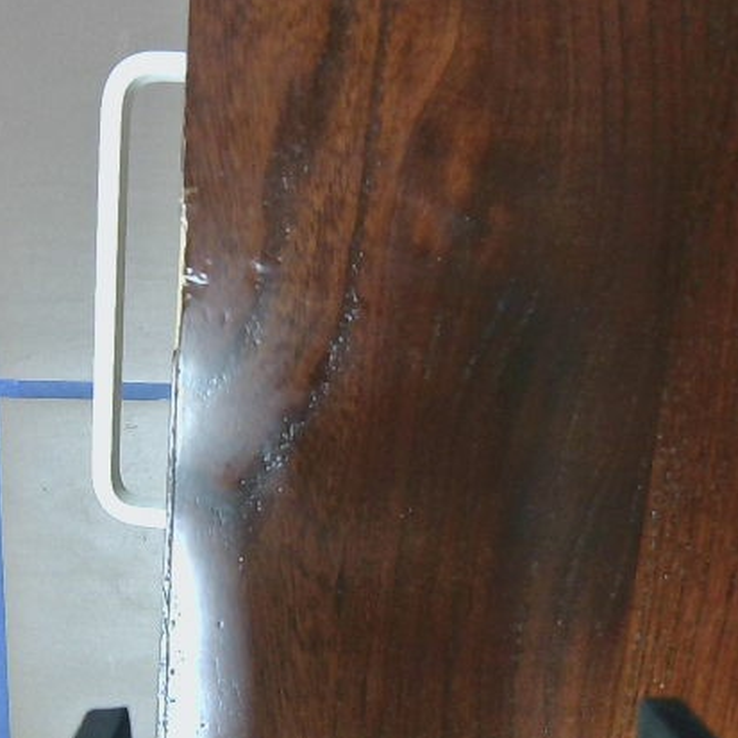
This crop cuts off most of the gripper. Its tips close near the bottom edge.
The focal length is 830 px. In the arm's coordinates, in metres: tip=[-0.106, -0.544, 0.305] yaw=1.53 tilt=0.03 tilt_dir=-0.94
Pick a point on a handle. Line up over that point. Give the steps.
Handle: pixel (117, 297)
Spot straight below the gripper: (363, 566)
Error right in the picture ≈ -0.086 m
Error up in the picture ≈ 0.087 m
Picture right, in the arm's axes = (cos(yaw), sin(yaw)) = (cos(1.53), sin(1.53)) = (0.041, 0.999)
Picture up, in the arm's axes = (-sin(yaw), cos(yaw)) = (-0.999, 0.041)
Move = error right × picture right + error up × picture up = -0.086 × (0.041, 0.999) + 0.087 × (-0.999, 0.041) = (-0.090, -0.082) m
New position = tip + move = (-0.106, -0.544) + (-0.090, -0.082) = (-0.196, -0.626) m
Length of the move = √((-0.090)² + (-0.082)²) = 0.122 m
Lined up to begin with (within 0.02 m)? 0.122 ≥ 0.02, so no
